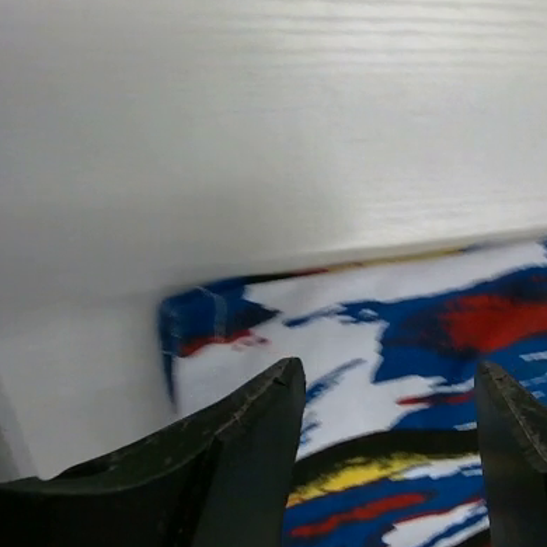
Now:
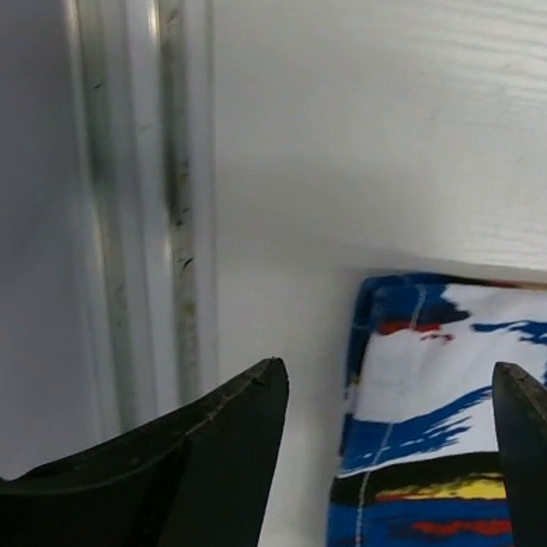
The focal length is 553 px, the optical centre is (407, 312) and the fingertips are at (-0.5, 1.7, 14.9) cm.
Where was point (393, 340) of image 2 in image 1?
[201, 358]
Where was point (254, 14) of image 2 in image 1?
out of view
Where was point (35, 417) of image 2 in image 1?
out of view
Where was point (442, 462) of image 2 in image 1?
[303, 464]
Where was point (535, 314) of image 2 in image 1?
[349, 295]
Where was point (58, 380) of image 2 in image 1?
out of view
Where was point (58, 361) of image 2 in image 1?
out of view
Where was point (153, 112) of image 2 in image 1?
out of view
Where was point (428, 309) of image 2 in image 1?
[233, 316]
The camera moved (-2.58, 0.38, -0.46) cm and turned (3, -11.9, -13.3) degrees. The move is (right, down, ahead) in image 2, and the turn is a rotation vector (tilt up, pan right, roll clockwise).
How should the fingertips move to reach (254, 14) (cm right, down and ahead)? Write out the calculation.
Match in image 1: out of view, so can't triangulate
Estimated depth ≈ 16.5 cm
Right of the camera = (x − centre x) × depth ÷ focal length = (254 − 407) × 16.5 ÷ 553 = -4.6 cm
Down from the camera = (y − centre y) × depth ÷ focal length = (14 − 312) × 16.5 ÷ 553 = -8.9 cm
From the fingertips = (right, down, depth) − fingertips = (-4.6, -8.9, 16.5) − (-0.5, 1.7, 14.9) = (-4.1, -10.6, 1.6) cm
Between the fingers? no
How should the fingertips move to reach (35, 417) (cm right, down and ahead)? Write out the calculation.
Match in image 1: out of view, so can't triangulate
Estimated depth ≈ 18.3 cm
Right of the camera ≈ -12.5 cm
Down from the camera ≈ 3.5 cm
From the fingertips = (right, down, depth) − fingertips = (-12.5, 3.5, 18.3) − (-0.5, 1.7, 14.9) = (-12.0, 1.8, 3.4) cm
Between the fingers? no
